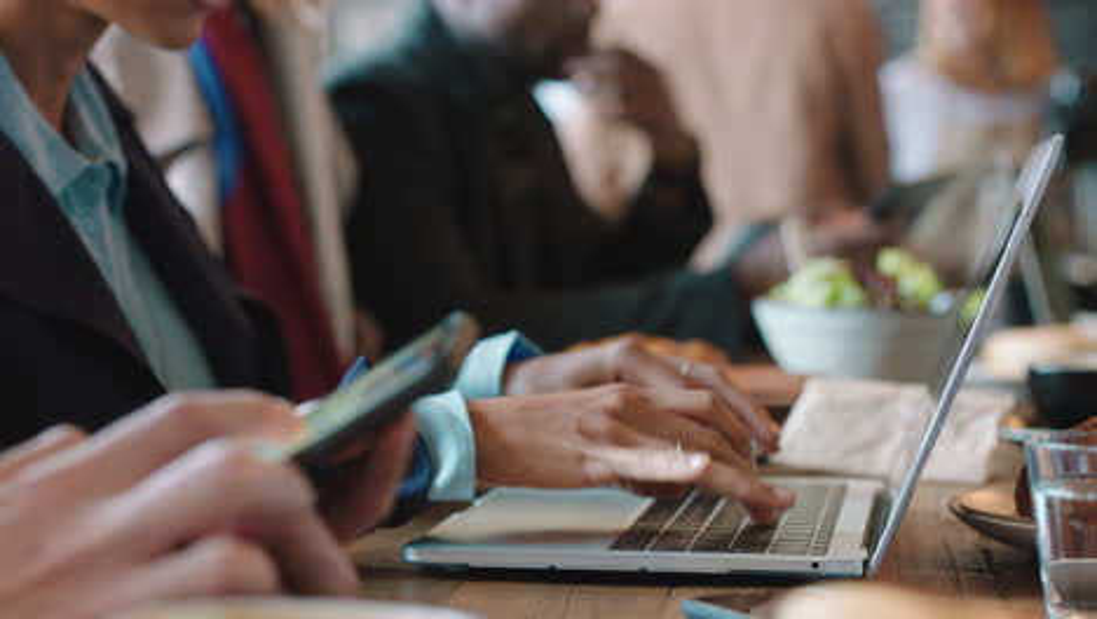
### Say the depth of the silver laptop at 718,521. [m]
Roughly 1.12 metres.

### What's the distance from my viewpoint to the white bowl at 856,341? [m]
I'd estimate 1.67 metres.

### Sanity check: how long is the white bowl at 856,341 really? [m]
I'd guess 0.16 metres.

